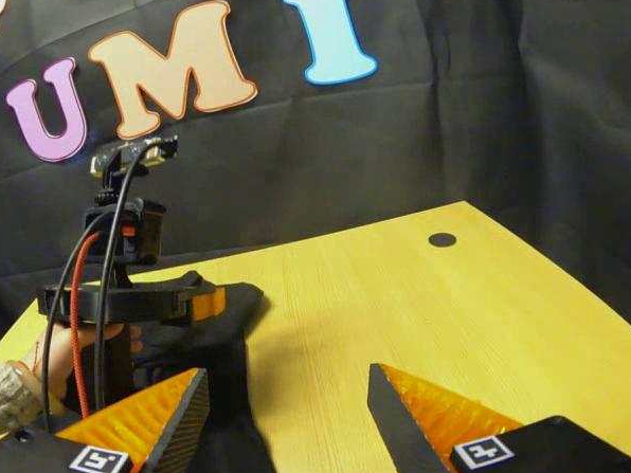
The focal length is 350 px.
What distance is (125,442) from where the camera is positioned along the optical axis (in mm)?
76

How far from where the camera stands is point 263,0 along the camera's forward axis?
60.5 centimetres

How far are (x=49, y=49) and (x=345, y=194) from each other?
89.7 cm

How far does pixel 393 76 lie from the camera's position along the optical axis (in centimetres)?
70.1

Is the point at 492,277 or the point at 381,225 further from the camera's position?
the point at 381,225

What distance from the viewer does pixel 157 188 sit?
30.15 inches

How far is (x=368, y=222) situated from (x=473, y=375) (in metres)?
0.55

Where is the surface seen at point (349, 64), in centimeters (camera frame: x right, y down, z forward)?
(8.7, -43.1, 68.3)

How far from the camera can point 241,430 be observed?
0.30 m

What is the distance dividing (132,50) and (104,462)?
0.87m

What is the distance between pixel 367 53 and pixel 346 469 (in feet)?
2.71

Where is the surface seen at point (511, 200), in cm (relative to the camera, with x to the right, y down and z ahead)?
(55.2, -11.8, 86.0)

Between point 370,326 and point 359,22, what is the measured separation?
70.6 cm

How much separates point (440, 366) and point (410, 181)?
55.3 cm

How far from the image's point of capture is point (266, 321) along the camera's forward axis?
1.593 ft

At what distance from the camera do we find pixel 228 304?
0.50 metres

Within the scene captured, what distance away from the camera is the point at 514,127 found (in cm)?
77.8

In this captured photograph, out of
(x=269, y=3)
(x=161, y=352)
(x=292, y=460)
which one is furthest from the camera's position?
(x=269, y=3)

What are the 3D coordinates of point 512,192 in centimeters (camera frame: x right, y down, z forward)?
(55.1, -14.3, 85.0)

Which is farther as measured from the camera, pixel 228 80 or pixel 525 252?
pixel 228 80

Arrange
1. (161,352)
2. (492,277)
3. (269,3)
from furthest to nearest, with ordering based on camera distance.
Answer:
(269,3)
(492,277)
(161,352)

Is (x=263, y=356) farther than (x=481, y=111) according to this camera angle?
No

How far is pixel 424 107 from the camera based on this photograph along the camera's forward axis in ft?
2.41
